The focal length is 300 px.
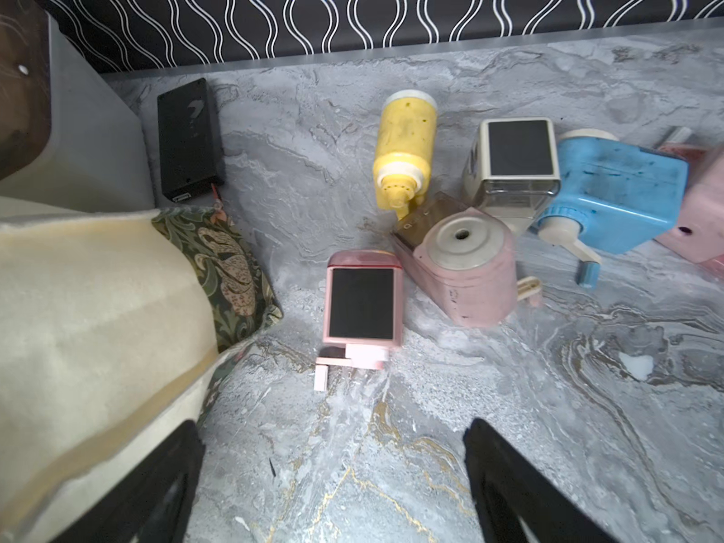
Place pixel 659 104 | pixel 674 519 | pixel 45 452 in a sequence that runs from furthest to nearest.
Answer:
pixel 659 104 → pixel 674 519 → pixel 45 452

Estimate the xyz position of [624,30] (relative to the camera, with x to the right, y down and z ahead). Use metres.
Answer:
(0.285, -0.246, 0.354)

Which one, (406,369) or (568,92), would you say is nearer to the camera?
(406,369)

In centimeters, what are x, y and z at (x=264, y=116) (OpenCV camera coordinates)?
(-12.4, -18.2, 37.2)

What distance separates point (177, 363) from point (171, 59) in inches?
18.88

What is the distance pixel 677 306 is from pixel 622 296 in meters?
0.036

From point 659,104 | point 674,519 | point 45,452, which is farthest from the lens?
point 659,104

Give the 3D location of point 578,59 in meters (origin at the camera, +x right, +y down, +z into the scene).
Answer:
(0.229, -0.210, 0.341)

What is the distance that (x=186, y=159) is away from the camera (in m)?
0.338

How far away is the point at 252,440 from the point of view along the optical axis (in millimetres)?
261

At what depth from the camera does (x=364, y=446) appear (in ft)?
0.823

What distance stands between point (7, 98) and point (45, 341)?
229 millimetres

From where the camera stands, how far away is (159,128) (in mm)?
358

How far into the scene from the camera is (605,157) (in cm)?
23.9

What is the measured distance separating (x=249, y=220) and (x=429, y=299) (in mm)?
208

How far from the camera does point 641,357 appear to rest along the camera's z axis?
25.0 cm

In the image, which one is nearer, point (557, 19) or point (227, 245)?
point (227, 245)

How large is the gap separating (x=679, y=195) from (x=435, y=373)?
0.670ft

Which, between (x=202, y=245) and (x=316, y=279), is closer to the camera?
(x=202, y=245)

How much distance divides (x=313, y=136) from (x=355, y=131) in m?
0.050

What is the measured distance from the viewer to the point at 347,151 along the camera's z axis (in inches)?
13.41

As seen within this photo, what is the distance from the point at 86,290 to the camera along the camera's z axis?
140 millimetres

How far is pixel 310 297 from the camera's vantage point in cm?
29.4
